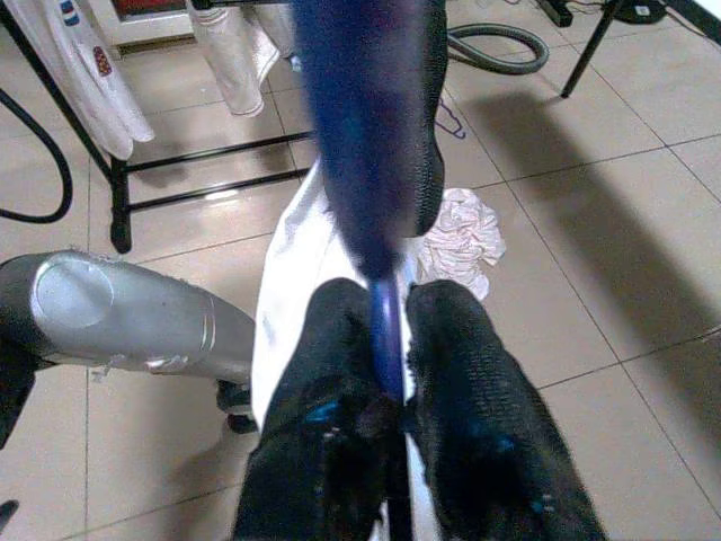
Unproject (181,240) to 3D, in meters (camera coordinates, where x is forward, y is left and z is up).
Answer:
(1.197, 0.478, 0.074)

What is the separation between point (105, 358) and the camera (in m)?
0.40

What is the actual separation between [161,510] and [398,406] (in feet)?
3.21

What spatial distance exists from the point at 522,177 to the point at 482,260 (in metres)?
0.34

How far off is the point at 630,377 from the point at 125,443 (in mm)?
1083

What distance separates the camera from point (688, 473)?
90.4cm

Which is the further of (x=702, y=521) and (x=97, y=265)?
(x=702, y=521)

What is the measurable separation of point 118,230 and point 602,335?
1.22 m

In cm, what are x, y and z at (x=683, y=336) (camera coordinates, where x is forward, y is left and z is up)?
(104.3, -74.1, -15.6)

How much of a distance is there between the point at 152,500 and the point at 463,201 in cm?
97.4

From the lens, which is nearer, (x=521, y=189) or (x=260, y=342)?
(x=260, y=342)

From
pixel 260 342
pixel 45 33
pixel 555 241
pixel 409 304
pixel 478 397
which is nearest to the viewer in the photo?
pixel 478 397

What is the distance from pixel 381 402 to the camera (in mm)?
68

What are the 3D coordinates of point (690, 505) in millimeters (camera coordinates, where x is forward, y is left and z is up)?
(878, -633, -456)

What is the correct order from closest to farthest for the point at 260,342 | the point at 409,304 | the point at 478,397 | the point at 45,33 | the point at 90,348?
the point at 478,397 < the point at 409,304 < the point at 260,342 < the point at 90,348 < the point at 45,33

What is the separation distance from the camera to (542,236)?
118.1 centimetres

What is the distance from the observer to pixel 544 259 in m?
1.14

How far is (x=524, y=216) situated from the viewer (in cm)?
121.4

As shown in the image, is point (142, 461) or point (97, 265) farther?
point (142, 461)

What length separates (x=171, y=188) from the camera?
4.273ft

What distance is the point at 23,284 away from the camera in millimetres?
358

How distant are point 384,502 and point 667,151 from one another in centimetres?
163.7

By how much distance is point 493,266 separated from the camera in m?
1.13
